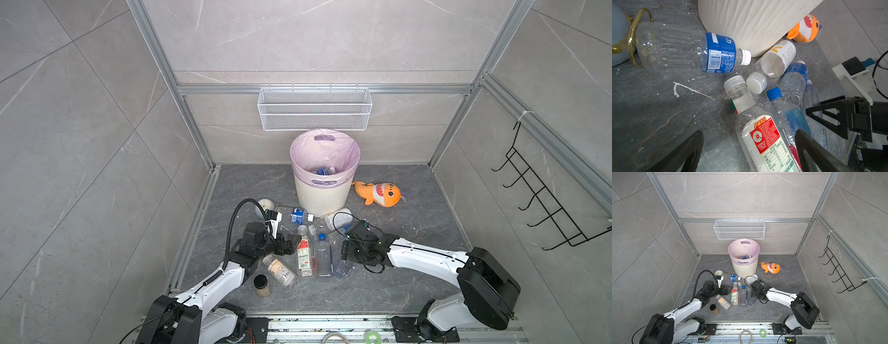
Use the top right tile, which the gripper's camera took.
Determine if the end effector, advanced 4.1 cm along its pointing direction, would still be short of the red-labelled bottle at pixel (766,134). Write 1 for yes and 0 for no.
0
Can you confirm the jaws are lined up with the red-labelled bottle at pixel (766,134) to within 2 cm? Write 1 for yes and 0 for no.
0
